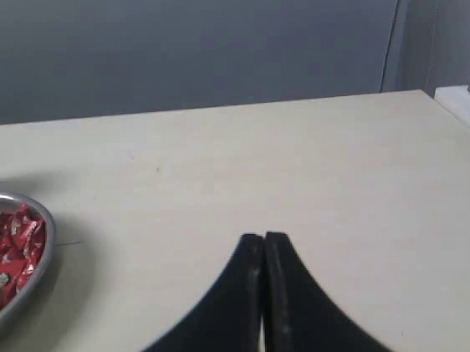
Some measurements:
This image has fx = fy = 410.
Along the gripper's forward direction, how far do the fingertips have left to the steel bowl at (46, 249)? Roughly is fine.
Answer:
21 cm
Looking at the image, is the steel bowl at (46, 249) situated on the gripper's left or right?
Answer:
left
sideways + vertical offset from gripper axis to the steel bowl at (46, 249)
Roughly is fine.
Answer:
left by 19 cm, down by 13 cm
